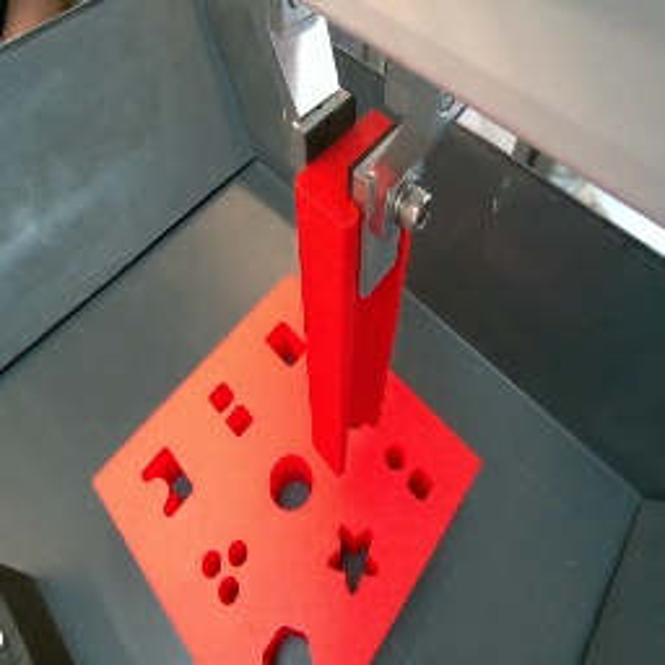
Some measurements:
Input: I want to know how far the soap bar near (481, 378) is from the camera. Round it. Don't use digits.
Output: soap bar not visible
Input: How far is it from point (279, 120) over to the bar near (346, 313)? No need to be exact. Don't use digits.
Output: four hundred twenty millimetres
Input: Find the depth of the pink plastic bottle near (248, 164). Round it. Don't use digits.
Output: pink plastic bottle not visible
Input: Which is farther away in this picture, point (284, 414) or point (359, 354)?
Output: point (284, 414)
